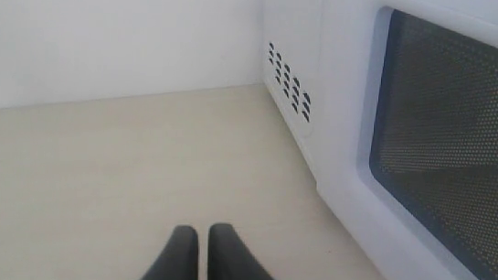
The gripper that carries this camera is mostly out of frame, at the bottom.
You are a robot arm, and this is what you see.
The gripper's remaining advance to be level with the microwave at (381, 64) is 20.9cm.
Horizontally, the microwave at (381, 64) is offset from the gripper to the right.
